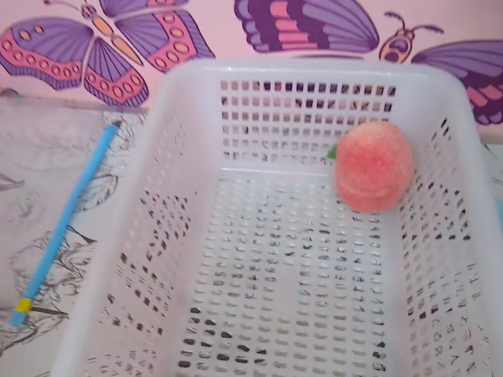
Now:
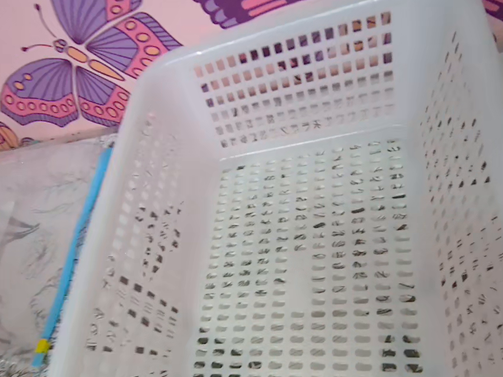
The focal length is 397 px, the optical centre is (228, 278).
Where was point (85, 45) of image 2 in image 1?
[114, 20]
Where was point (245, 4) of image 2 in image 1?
[281, 37]
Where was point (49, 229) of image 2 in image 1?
[36, 189]
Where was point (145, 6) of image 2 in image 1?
[189, 6]
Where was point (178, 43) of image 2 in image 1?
[209, 50]
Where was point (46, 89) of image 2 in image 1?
[55, 48]
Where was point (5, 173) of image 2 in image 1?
out of view
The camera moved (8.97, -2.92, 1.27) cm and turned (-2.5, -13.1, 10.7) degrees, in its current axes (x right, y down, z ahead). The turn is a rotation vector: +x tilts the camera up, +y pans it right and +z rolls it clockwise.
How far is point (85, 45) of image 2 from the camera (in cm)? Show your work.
Same point in image 1: (114, 20)
Lens distortion: small, but non-square pixels can throw off triangulation
Depth by eye ≈ 46.4 cm
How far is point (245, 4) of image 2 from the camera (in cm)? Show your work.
Same point in image 1: (281, 37)
Lens distortion: small, but non-square pixels can throw off triangulation
Depth by eye ≈ 39.9 cm
